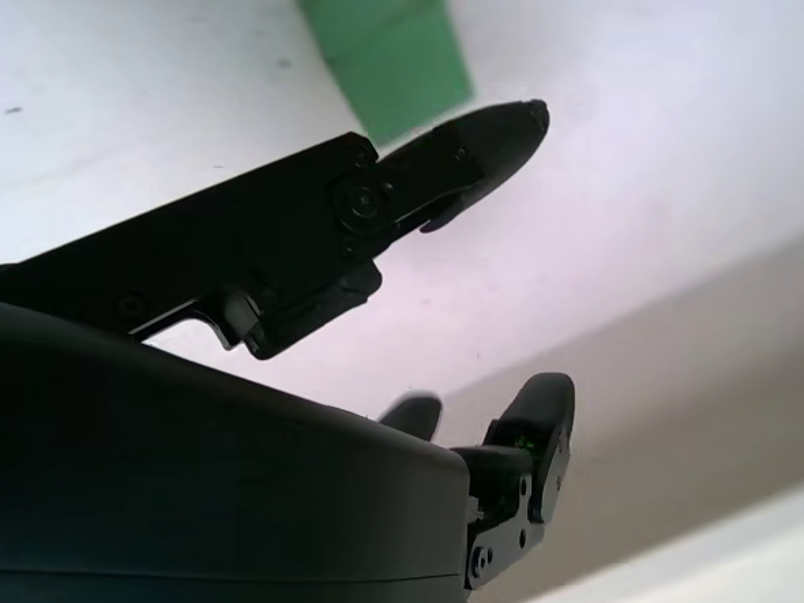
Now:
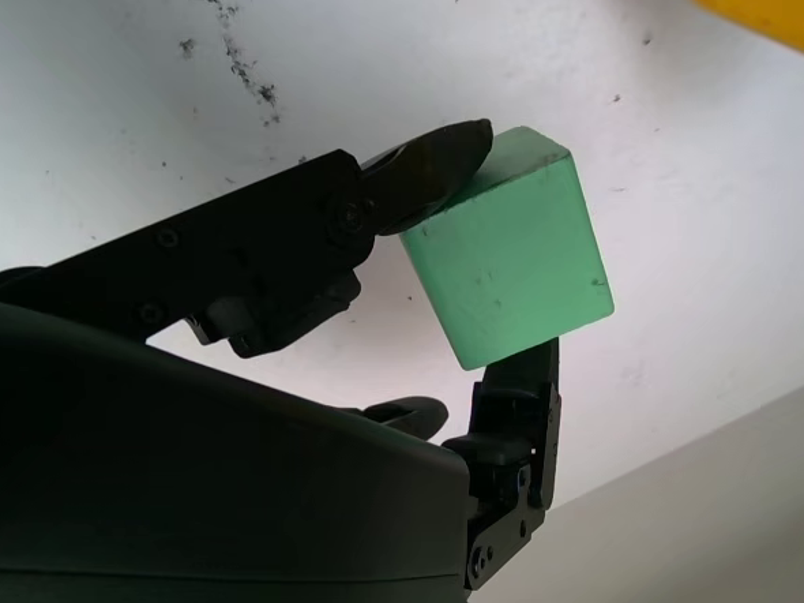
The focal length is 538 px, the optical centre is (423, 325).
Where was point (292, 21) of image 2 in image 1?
out of view
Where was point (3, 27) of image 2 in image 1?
out of view
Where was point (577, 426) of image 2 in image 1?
[596, 261]
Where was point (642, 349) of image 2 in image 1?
[663, 185]
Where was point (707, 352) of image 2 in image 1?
[731, 186]
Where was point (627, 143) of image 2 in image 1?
out of view
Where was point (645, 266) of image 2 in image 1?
[669, 99]
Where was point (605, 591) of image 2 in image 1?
[617, 408]
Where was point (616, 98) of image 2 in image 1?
out of view
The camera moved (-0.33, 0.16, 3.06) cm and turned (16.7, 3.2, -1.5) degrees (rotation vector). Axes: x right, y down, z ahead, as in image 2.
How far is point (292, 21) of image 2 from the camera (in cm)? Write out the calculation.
Match in image 1: out of view, so can't triangulate
Depth: about 17.4 cm
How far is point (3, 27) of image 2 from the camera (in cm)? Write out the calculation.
Match in image 1: out of view, so can't triangulate
Depth: about 15.0 cm
